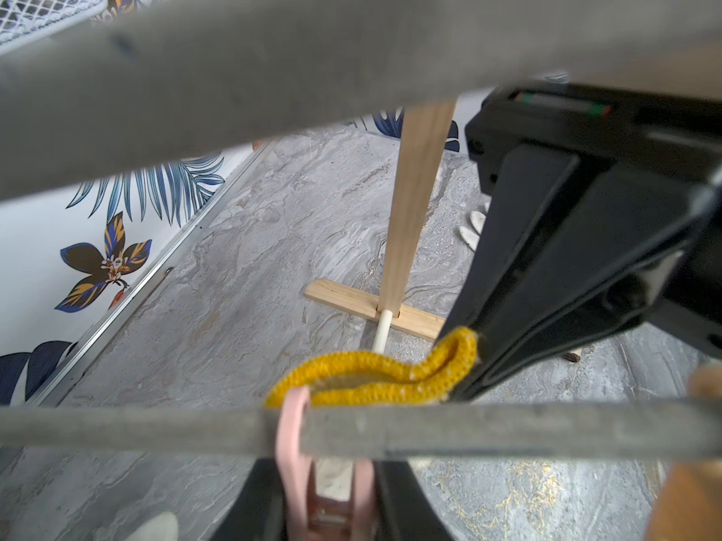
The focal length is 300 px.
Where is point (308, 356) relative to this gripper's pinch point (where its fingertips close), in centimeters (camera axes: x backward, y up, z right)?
(-27.2, -5.2, -5.6)

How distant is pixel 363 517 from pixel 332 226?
0.43 m

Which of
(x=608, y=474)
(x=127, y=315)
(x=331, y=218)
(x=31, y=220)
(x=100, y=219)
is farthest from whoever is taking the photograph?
(x=331, y=218)

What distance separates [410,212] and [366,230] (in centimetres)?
24.7

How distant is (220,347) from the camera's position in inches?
14.43

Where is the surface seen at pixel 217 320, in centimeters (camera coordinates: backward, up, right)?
(-38.5, -6.1, -19.0)

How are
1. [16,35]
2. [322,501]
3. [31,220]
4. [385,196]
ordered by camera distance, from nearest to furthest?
[322,501], [16,35], [31,220], [385,196]

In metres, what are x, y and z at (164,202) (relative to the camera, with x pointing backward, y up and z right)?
(-0.435, 0.098, -0.303)

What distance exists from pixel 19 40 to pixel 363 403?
255 mm

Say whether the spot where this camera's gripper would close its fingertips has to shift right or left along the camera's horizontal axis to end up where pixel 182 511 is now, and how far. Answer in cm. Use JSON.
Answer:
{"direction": "left", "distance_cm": 16.1}

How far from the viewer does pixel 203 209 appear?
0.49 m

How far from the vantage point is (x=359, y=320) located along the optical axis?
40.0 centimetres

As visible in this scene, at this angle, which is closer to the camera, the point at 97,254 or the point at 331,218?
the point at 97,254

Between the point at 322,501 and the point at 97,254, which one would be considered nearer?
the point at 322,501

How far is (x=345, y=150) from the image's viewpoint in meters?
0.59

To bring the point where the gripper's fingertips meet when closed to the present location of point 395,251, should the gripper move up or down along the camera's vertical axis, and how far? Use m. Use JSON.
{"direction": "up", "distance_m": 0.063}

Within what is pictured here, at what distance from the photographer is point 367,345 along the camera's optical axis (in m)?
0.38

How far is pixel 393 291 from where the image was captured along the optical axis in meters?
0.34

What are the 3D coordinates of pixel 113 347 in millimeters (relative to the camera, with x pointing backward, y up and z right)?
(-356, -91, -310)

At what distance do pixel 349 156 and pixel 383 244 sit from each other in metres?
0.21

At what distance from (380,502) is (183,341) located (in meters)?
0.38

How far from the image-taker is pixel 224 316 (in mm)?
389

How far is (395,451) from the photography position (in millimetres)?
70

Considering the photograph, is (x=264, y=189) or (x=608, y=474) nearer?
(x=608, y=474)

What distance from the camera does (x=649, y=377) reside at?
388 mm

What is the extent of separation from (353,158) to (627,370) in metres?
0.49

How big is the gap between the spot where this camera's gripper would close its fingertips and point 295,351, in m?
0.29
